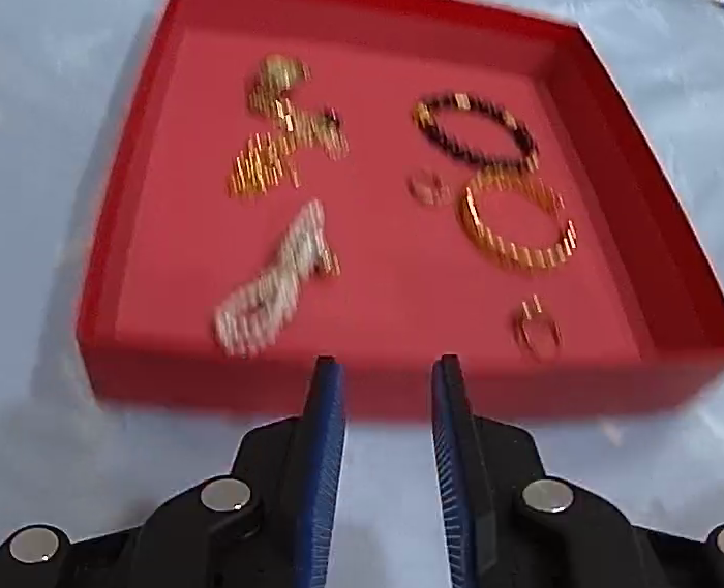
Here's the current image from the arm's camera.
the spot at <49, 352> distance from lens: 0.210 m
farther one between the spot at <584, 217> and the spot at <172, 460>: The spot at <584, 217>
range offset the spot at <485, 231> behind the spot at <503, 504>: 0.206 m
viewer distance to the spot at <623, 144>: 0.308 m
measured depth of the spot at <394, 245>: 0.280 m
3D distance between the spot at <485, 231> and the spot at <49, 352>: 0.194 m
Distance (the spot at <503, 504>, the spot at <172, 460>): 0.146 m
